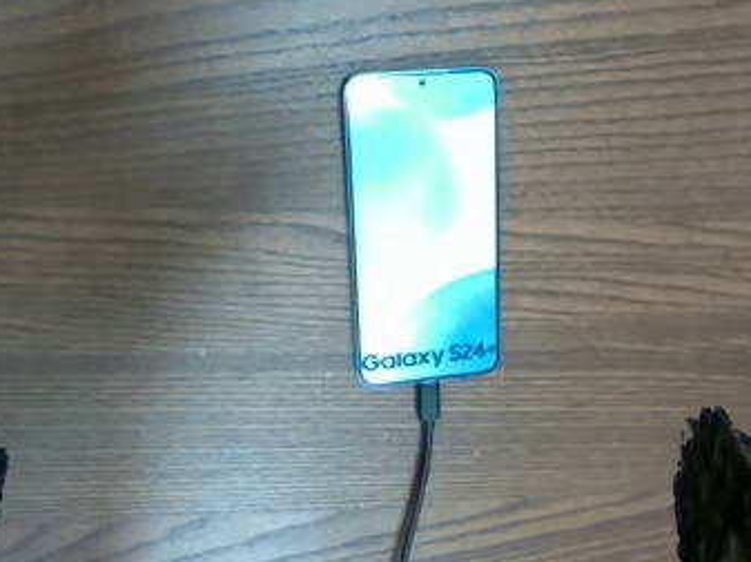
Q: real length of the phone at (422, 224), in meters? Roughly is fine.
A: 0.16 m
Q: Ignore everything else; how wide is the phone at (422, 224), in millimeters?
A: 74 mm
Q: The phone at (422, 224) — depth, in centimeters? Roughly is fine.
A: 36 cm
